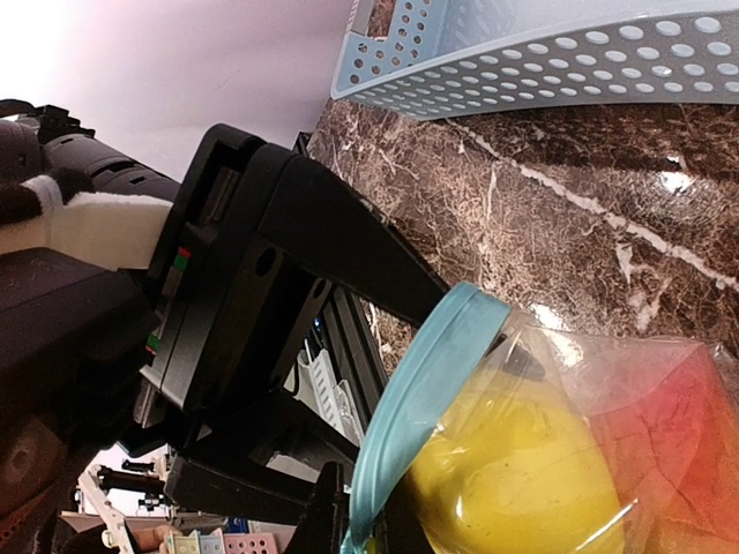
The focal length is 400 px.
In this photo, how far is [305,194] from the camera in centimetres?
8.0

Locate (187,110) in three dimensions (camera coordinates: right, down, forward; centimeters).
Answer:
(-25.8, -25.3, 52.5)

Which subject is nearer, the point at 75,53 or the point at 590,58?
the point at 590,58

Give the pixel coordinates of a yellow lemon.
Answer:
(521, 489)

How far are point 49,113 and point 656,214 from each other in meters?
0.296

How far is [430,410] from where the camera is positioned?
7.2cm

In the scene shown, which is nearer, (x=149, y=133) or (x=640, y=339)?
(x=640, y=339)

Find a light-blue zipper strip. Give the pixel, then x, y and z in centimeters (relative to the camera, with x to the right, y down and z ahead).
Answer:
(430, 387), at (1.4, 2.1, 7.2)

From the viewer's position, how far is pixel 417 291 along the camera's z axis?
84mm

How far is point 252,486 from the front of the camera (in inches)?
3.55

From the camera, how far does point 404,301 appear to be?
0.276 feet

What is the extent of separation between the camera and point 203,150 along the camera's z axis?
0.087 m

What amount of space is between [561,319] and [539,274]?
3.0 centimetres

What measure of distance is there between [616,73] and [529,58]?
0.040 m

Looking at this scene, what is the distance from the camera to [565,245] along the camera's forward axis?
193mm

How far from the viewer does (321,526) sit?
6.4 cm

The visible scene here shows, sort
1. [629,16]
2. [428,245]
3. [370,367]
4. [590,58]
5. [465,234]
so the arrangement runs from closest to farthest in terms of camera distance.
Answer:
[629,16] → [590,58] → [465,234] → [428,245] → [370,367]

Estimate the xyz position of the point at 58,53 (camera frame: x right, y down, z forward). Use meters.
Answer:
(-0.417, -0.311, 0.378)

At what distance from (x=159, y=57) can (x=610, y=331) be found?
0.588 meters
